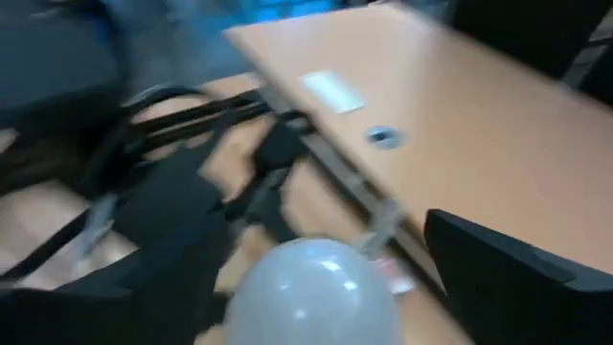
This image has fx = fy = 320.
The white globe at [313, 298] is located 0.03 m from the end effector's fingertips.
